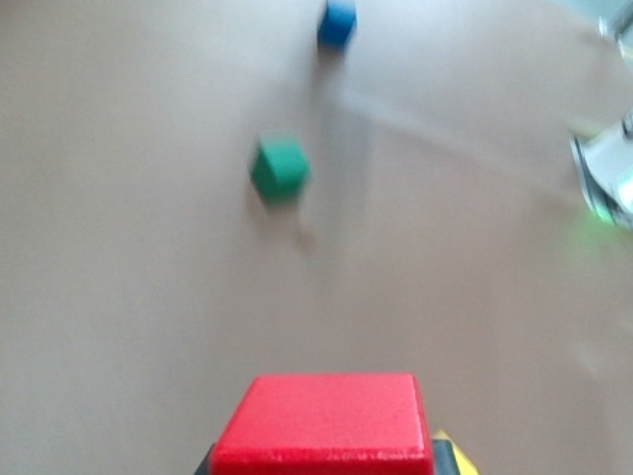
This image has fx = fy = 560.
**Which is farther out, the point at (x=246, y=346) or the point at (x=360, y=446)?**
point at (x=246, y=346)

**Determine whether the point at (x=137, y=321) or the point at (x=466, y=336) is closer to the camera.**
point at (x=137, y=321)

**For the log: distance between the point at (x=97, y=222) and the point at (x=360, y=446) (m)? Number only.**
0.524

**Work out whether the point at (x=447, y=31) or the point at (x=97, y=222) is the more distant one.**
point at (x=447, y=31)

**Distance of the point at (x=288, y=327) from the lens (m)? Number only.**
0.585

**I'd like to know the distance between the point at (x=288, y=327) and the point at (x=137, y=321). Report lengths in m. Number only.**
0.146

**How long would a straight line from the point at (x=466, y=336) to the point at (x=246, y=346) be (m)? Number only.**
0.268

